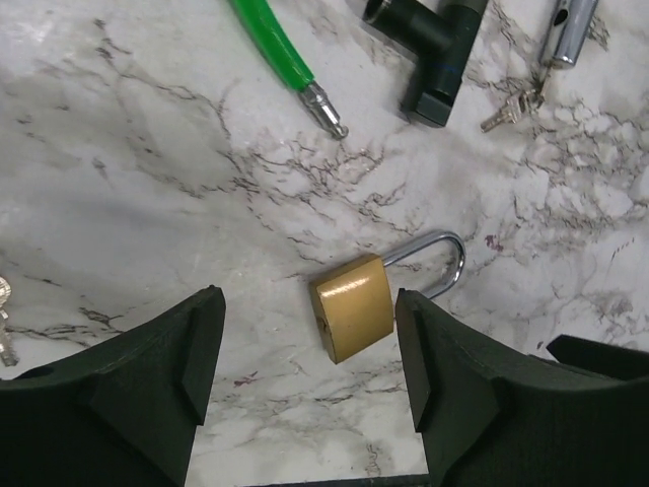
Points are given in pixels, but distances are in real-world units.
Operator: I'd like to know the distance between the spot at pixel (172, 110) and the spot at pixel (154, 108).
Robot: Around 0.3 inches.
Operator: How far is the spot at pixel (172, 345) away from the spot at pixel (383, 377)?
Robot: Around 8.5 inches.
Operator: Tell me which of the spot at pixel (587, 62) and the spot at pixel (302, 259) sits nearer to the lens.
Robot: The spot at pixel (302, 259).
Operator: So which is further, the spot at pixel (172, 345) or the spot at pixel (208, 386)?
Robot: The spot at pixel (208, 386).
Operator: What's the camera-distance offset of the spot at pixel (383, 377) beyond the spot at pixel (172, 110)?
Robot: Around 4.5 inches.
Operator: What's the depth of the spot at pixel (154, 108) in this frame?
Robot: Around 6.6 inches.
